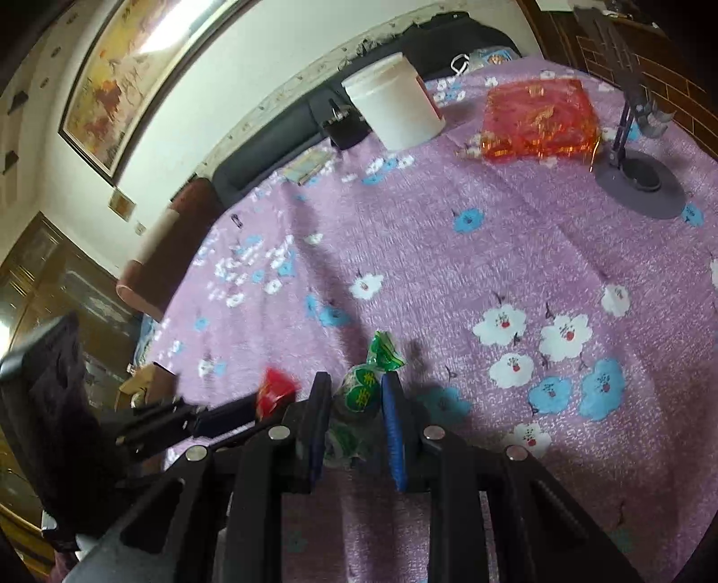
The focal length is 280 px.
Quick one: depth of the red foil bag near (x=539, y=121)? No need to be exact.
15 cm
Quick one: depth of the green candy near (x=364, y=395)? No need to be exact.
11 cm
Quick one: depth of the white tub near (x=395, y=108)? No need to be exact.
23 cm
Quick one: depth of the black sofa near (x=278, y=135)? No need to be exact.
120 cm
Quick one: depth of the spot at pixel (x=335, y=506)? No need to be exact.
12 cm
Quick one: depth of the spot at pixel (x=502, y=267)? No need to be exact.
14 cm
